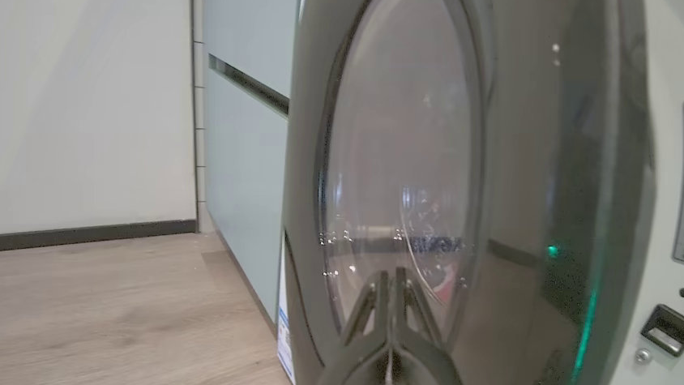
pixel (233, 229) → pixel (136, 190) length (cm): 41.4
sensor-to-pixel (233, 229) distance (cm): 97.6
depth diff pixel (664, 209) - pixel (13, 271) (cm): -79.7
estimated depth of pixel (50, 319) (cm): 85.7
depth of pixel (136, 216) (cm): 123.7
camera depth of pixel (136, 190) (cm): 120.6
